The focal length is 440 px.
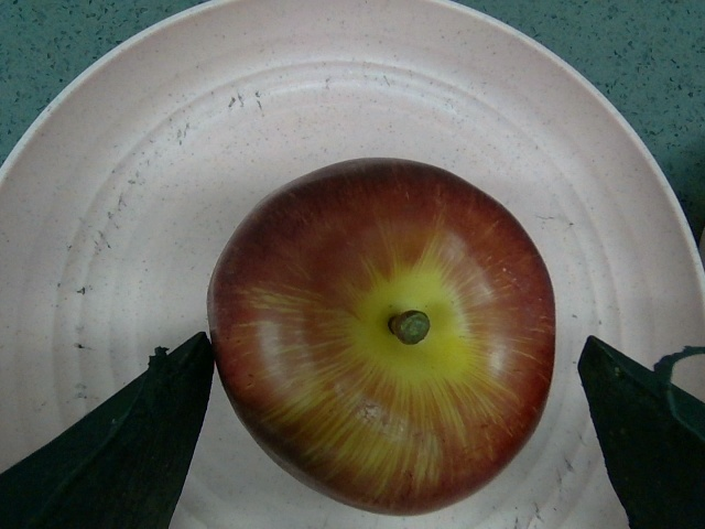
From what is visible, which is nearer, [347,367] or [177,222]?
[347,367]

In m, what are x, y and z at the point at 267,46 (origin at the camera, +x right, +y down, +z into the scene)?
(-0.030, -0.079, 0.153)

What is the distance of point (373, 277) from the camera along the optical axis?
0.079m

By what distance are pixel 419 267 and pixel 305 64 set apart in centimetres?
11.0

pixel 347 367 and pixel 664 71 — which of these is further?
pixel 664 71

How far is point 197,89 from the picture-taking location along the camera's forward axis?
15.1 cm

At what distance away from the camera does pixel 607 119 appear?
149 mm

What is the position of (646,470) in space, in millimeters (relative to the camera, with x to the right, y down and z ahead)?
(55, 37, 81)

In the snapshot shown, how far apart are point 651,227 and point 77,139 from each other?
7.44 inches

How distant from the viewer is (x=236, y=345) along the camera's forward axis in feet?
0.267

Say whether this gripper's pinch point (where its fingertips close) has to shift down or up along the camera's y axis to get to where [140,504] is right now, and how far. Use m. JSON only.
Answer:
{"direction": "down", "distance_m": 0.021}

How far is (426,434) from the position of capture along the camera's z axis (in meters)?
0.077

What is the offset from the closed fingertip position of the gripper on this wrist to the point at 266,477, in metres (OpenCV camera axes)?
(-0.037, 0.045, 0.032)

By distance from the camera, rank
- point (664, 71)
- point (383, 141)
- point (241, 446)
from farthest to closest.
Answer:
1. point (664, 71)
2. point (383, 141)
3. point (241, 446)

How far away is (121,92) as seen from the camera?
141 mm

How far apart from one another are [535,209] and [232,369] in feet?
0.411

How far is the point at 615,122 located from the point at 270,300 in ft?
0.449

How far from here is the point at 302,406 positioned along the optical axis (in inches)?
3.02

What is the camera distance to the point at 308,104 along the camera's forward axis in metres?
0.159

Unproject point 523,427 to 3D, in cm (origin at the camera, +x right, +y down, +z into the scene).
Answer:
(3.3, 2.9, 8.3)

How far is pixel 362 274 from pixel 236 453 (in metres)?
0.087

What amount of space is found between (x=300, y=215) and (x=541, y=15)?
0.586ft

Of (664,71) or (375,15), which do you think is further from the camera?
(664,71)

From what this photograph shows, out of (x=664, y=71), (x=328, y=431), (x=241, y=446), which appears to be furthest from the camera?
(x=664, y=71)

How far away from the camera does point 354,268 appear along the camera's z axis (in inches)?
3.12

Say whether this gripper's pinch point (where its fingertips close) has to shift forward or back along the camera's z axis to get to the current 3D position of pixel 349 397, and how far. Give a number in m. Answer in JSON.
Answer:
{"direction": "back", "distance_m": 0.025}

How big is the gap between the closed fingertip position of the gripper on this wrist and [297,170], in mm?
83
